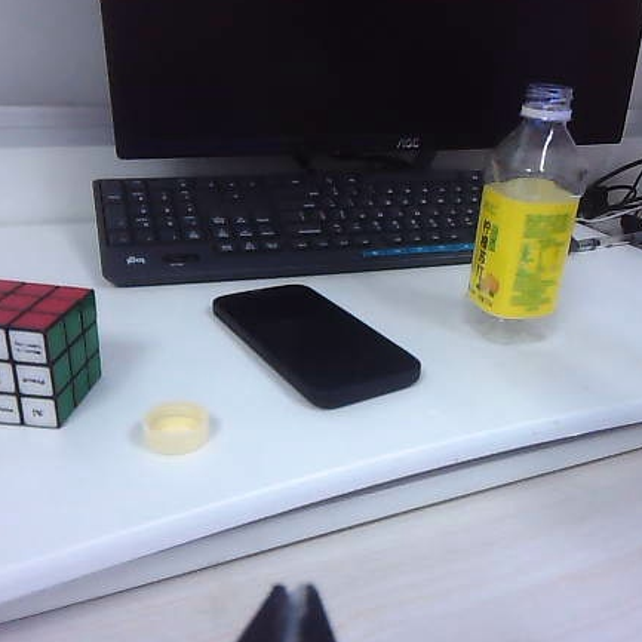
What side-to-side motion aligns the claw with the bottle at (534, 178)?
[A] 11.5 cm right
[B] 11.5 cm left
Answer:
[A] 11.5 cm right
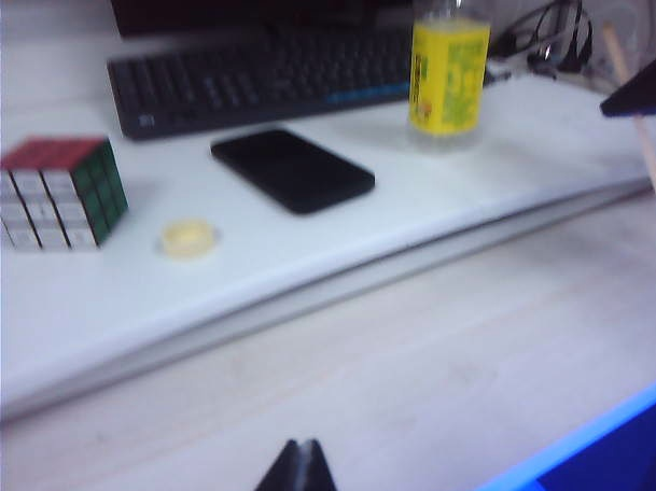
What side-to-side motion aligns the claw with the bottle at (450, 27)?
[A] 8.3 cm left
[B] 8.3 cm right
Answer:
[B] 8.3 cm right
